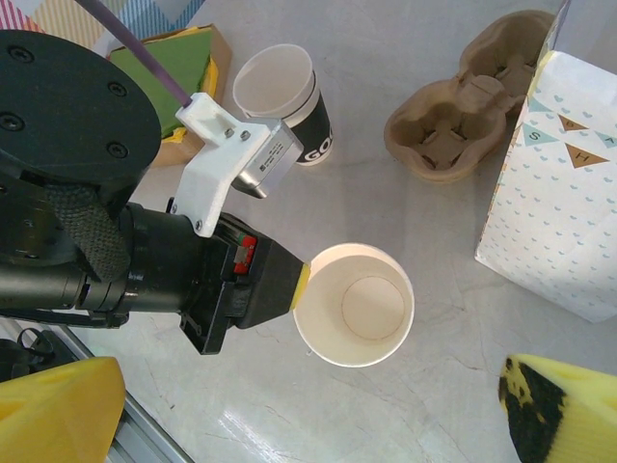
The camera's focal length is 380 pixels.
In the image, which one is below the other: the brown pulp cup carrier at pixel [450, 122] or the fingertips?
The fingertips

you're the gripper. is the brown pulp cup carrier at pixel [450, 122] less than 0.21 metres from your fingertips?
No

